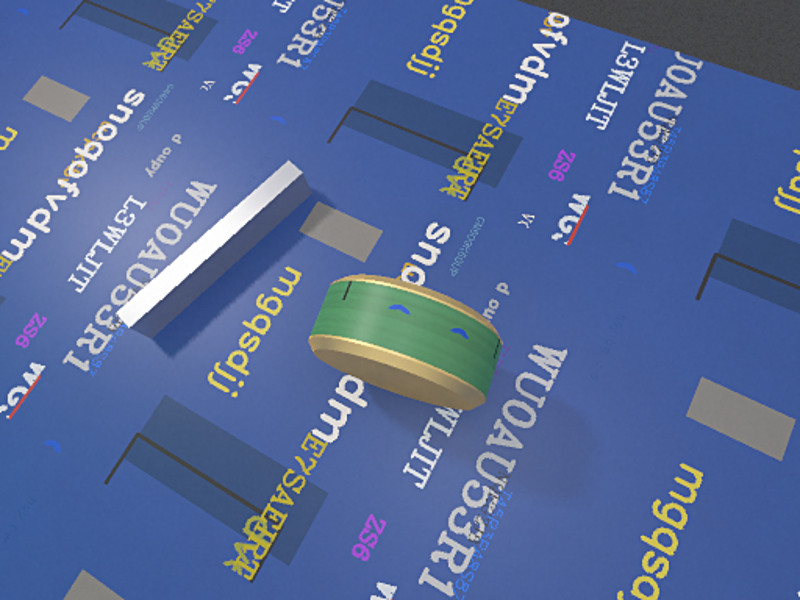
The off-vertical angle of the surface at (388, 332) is 89°.
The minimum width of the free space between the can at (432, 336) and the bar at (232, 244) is 0.077 m.
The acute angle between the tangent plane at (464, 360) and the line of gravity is 45°.
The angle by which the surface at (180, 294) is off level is 89°.
